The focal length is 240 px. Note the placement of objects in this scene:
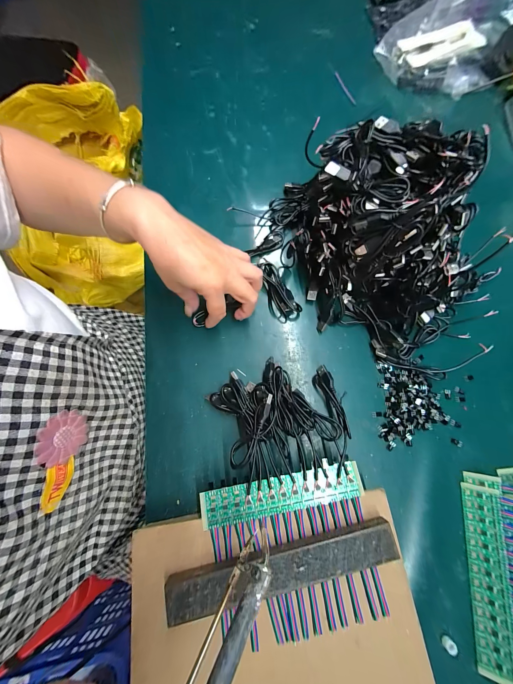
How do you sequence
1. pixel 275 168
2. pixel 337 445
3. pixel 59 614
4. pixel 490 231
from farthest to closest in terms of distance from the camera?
pixel 490 231
pixel 59 614
pixel 275 168
pixel 337 445

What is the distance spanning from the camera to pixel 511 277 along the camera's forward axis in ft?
1.974

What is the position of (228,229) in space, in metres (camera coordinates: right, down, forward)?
(-0.045, -0.182, 0.385)

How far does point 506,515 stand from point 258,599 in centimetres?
28.2

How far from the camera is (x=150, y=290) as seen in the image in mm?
315

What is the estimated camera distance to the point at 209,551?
0.752ft

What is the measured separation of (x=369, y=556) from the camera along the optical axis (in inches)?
8.52

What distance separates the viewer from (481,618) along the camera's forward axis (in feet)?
0.788

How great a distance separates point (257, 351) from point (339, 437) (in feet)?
0.476

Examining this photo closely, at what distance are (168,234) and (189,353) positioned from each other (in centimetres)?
14.8

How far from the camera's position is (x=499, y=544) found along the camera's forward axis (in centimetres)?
24.9

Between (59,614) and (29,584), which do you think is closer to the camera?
(29,584)

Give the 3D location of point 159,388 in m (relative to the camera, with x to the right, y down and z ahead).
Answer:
(-0.125, 0.059, 0.306)

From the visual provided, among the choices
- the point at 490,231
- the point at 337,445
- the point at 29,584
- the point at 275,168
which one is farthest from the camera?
the point at 490,231

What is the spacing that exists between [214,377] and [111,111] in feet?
1.715

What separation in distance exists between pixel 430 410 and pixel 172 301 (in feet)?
1.185

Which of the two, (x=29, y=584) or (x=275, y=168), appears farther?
(x=275, y=168)

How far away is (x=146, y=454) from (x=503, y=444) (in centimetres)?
43.4

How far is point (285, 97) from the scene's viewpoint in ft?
1.527

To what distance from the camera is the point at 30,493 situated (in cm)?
16.7

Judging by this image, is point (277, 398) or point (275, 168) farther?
point (275, 168)

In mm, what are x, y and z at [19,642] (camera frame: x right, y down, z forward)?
(-172, 219, 174)

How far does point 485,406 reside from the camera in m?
0.306
